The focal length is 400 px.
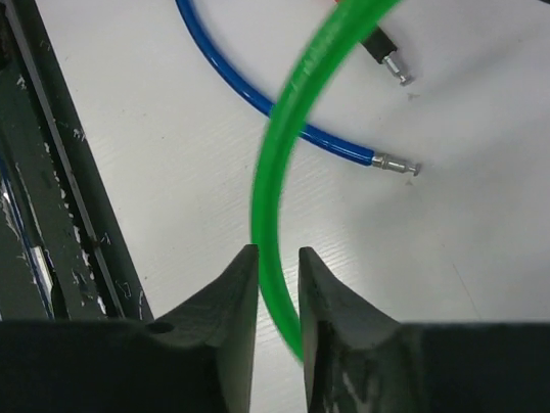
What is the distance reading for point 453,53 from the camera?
10.70 inches

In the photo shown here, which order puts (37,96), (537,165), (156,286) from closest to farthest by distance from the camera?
(537,165), (156,286), (37,96)

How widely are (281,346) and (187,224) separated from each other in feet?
0.408

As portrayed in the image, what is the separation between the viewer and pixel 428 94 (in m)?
0.276

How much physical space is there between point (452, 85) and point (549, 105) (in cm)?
6.1

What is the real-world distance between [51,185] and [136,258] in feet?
0.394

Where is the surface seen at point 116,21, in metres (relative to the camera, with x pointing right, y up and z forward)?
(-0.146, 0.170, 0.368)

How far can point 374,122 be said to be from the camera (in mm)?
288

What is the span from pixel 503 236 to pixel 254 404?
0.729 feet

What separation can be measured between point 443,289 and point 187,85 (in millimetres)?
257

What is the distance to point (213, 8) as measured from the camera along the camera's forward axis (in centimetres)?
33.5

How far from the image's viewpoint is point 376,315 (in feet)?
0.280

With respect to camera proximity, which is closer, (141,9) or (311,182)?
(311,182)

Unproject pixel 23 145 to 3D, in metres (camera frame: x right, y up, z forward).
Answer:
(-0.253, 0.061, 0.401)

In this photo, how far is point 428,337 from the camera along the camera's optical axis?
3.3 cm

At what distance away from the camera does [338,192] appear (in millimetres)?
295

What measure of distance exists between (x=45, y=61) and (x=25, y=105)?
0.049 metres

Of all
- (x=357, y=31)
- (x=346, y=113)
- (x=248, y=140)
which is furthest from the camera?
(x=248, y=140)

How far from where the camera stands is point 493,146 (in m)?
0.262

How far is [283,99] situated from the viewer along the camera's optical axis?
12.5 cm

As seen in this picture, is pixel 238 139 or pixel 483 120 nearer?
pixel 483 120

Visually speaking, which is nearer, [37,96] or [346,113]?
[346,113]

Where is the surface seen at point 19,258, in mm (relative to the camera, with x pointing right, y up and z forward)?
(-251, -51, 393)
